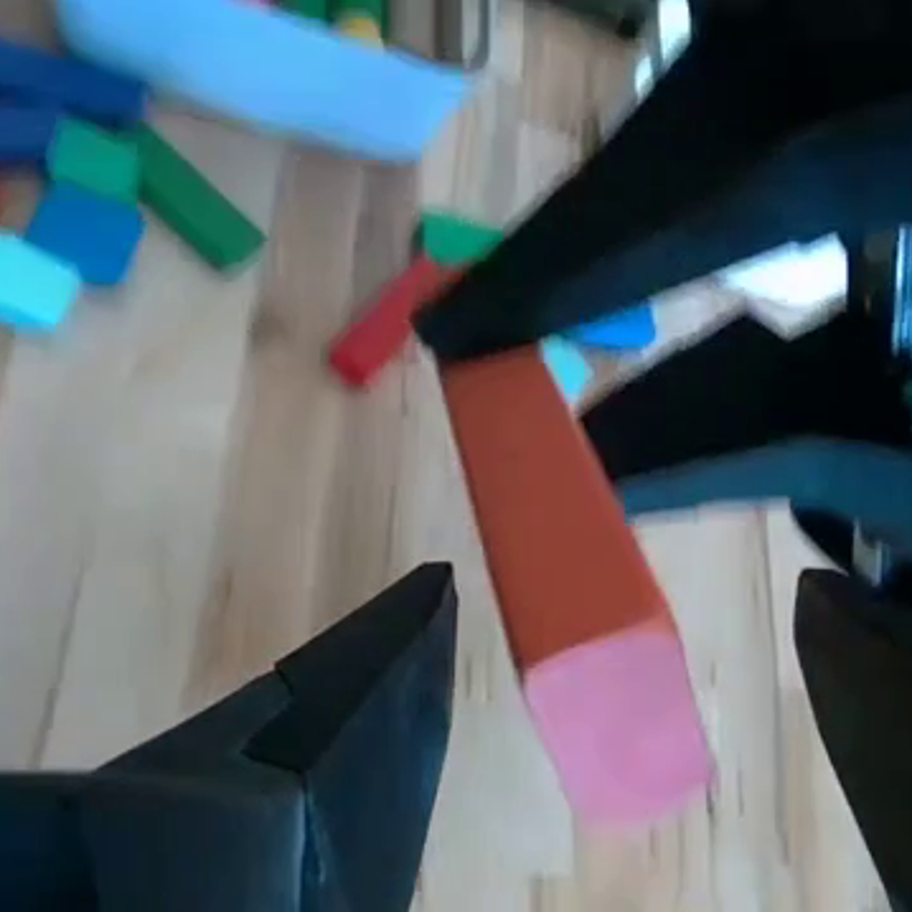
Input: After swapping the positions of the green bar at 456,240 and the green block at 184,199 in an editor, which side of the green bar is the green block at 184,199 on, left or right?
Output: right
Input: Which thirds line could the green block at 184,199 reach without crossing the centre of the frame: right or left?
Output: left
